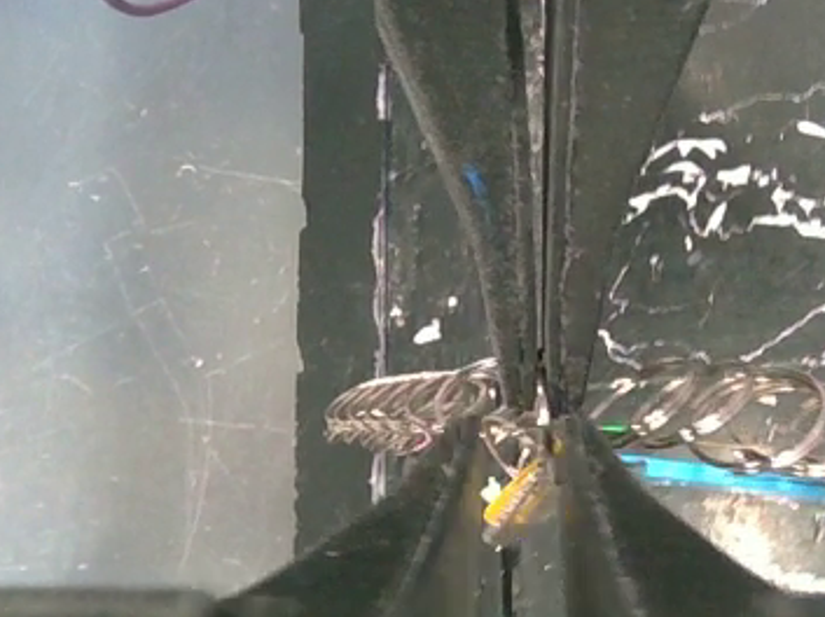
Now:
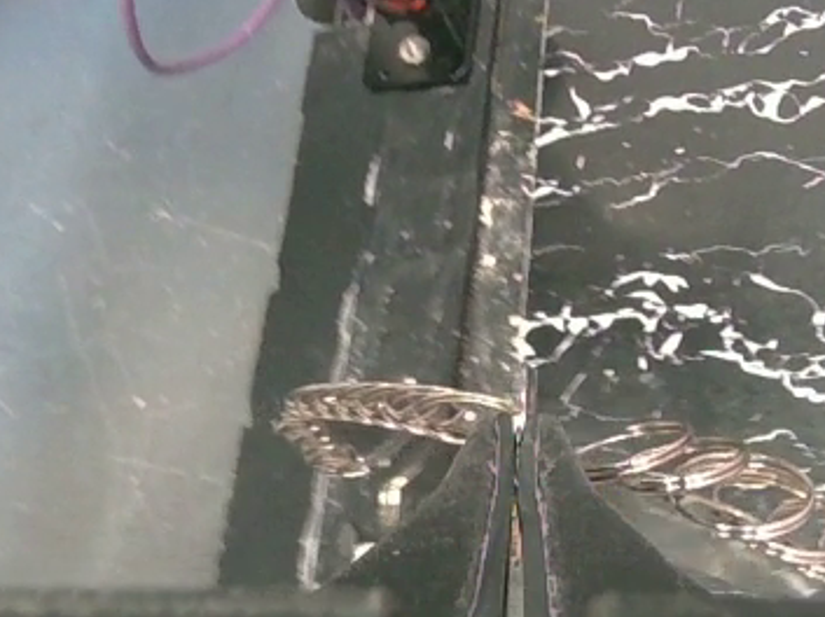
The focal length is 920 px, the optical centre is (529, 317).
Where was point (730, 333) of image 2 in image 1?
[780, 194]
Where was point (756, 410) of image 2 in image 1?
[818, 277]
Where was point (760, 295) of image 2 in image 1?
[809, 146]
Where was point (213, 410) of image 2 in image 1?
[267, 359]
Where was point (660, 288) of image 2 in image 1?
[697, 157]
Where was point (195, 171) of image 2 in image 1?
[210, 117]
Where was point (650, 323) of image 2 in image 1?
[692, 198]
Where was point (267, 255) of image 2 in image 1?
[292, 192]
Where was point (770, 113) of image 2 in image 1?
out of view
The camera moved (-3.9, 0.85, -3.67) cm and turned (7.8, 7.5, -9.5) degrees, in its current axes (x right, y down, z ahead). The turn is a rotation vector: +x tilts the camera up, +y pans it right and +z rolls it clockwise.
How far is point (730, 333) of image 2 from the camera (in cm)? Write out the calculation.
In image 1: (780, 194)
Lens distortion: small
With the camera's turn undone = (780, 194) rotated by (-7.8, -7.5, 9.5) degrees = (660, 353)
Shift in x = 660 - 730 = -70 px
Pixels from centre = 660 - 529 = 131 px
Depth = (focal length × move right - pixels from centre × move ahead) / shift = (920 × (-3.9) - 131 × (-3.67)) / (-70) = (-3588 - (-480.77)) / (-70) = -3107.23 / (-70) = 44.4 cm
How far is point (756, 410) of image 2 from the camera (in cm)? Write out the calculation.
In image 1: (818, 277)
Lens distortion: small
With the camera's turn undone = (818, 277) rotated by (-7.8, -7.5, 9.5) degrees = (684, 439)
Shift in x = 684 - 756 = -72 px
Pixels from centre = 684 - 529 = 155 px
Depth = (focal length × move right - pixels from centre × move ahead) / shift = (920 × (-3.9) - 155 × (-3.67)) / (-72) = (-3588 - (-568.85)) / (-72) = -3019.15 / (-72) = 41.9 cm
